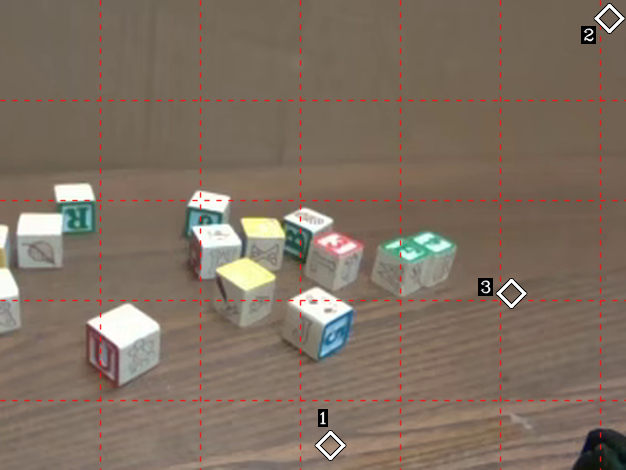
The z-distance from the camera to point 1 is 0.340m.
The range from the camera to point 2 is 0.798m.
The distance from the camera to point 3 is 0.519m.
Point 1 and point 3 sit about 0.240m from each other.
